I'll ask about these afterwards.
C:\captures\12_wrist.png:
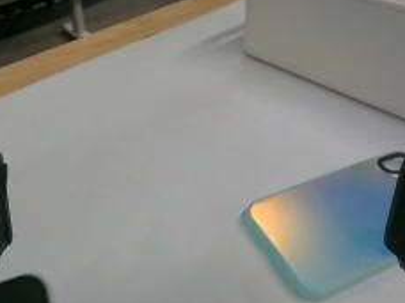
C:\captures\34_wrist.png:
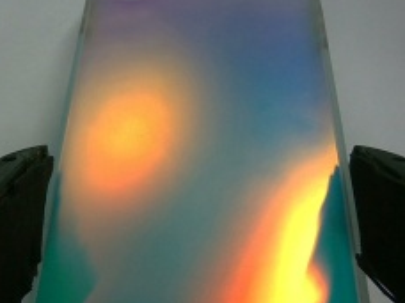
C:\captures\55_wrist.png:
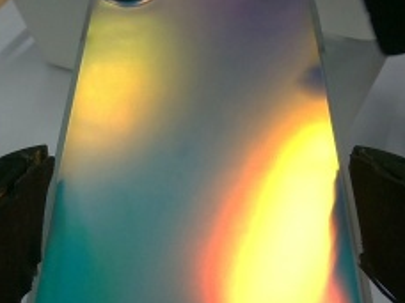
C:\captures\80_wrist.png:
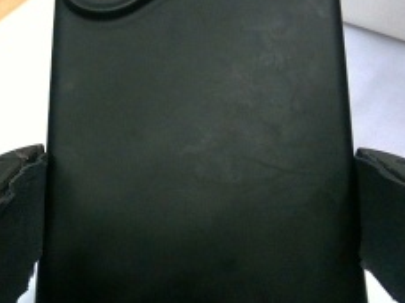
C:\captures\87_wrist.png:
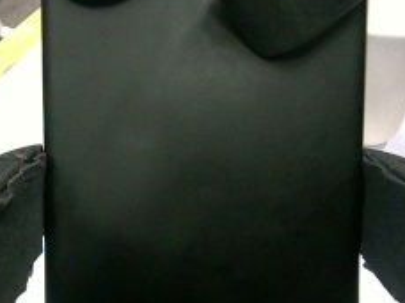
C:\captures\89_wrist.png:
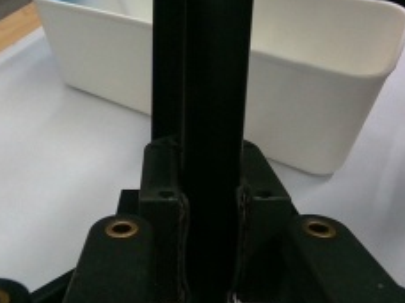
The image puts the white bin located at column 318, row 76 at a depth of 231 mm.
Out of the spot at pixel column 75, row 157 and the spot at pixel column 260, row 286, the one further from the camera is the spot at pixel column 75, row 157.
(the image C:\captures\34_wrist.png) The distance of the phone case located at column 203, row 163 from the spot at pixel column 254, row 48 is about 35 mm.
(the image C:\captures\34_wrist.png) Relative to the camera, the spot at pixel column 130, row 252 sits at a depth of 78 mm.
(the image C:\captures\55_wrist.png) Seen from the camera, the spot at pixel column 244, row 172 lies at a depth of 84 mm.
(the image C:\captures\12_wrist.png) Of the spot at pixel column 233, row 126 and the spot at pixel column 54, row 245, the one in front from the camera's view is the spot at pixel column 54, row 245.
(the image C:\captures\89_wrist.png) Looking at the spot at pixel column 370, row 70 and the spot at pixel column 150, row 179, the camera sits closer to the spot at pixel column 150, row 179.
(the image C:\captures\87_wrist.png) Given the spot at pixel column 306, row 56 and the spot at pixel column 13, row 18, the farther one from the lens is the spot at pixel column 13, row 18.
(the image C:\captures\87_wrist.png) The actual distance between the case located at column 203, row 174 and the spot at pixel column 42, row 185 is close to 37 mm.
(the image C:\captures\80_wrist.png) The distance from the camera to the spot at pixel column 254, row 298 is 85 mm.
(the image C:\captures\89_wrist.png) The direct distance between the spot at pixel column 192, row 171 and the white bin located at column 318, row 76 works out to 174 mm.
